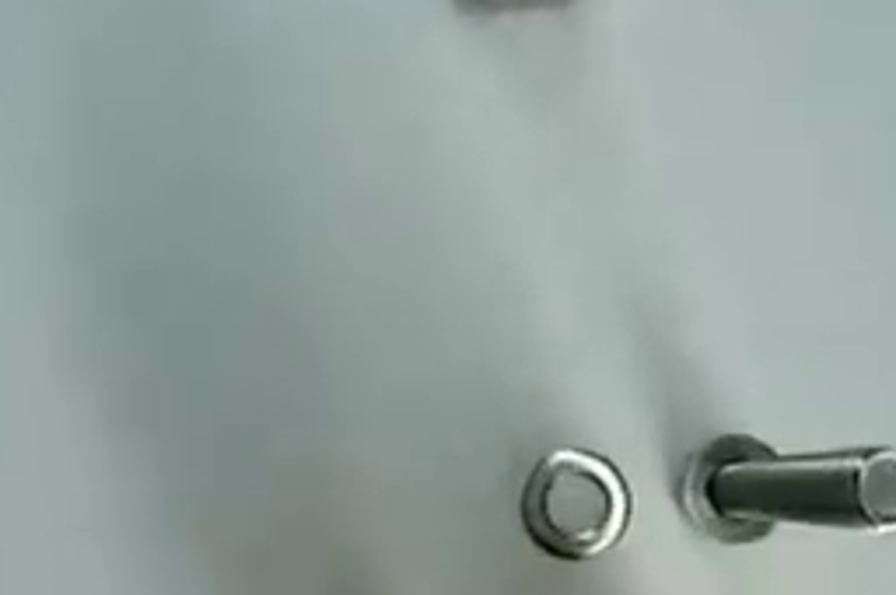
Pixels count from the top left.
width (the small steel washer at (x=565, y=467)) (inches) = 0.7
